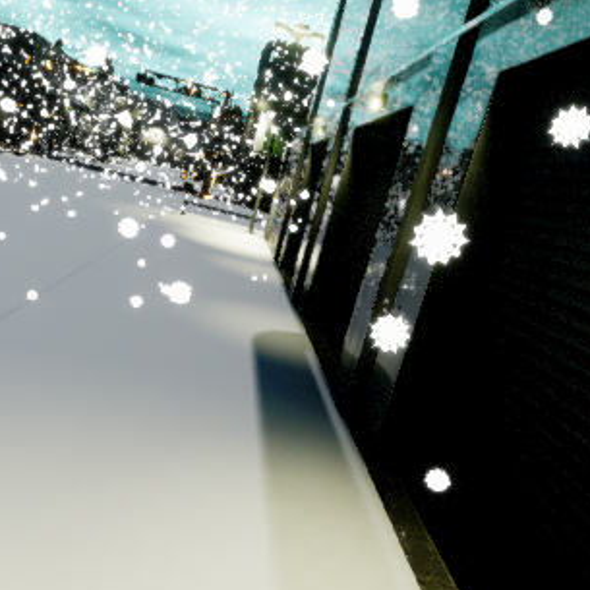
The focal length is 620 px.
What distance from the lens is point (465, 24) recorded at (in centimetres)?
767

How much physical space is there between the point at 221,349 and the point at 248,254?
13903 mm

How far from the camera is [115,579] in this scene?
3.91 m

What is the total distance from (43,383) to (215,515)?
2.89 meters

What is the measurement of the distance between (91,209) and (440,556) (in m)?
24.6

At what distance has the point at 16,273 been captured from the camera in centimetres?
1250

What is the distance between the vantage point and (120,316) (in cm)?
1045

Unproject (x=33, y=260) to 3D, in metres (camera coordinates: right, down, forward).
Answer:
(-6.18, -0.76, 14.20)

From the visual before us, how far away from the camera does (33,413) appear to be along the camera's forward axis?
236 inches

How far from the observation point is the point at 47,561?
3883 millimetres

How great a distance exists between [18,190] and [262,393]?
2295 cm

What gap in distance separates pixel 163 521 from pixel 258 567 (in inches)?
33.7

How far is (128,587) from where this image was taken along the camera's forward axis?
153 inches

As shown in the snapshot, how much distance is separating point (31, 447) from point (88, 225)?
59.1ft

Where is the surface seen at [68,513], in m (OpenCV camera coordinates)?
(-1.75, 1.69, 4.48)

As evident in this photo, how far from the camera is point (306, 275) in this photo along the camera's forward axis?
16.1m

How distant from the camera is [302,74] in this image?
64461 mm

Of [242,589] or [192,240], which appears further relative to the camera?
[192,240]

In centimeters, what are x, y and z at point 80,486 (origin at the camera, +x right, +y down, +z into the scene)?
(-181, 162, 491)
